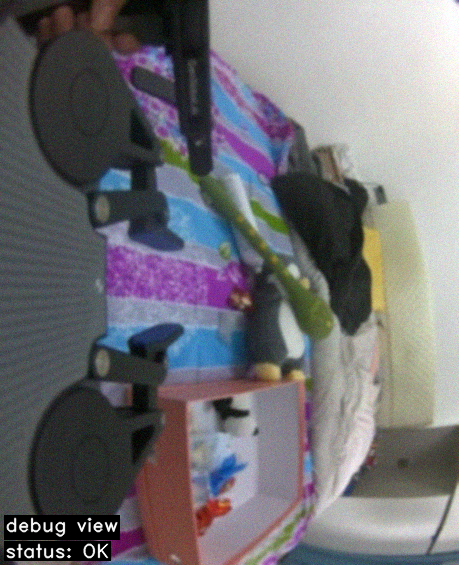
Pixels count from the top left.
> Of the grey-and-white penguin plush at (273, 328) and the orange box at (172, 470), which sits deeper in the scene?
the grey-and-white penguin plush
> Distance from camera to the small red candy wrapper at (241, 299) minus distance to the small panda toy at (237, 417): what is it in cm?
11.4 centimeters
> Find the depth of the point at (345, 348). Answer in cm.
98.7 centimeters
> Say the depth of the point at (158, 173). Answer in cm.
42.6 centimeters
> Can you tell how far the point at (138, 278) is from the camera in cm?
36.5 centimeters
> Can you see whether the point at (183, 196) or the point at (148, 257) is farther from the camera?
the point at (183, 196)
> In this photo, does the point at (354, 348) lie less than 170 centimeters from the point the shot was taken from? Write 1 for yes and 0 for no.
1
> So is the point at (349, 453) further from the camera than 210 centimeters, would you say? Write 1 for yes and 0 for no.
0
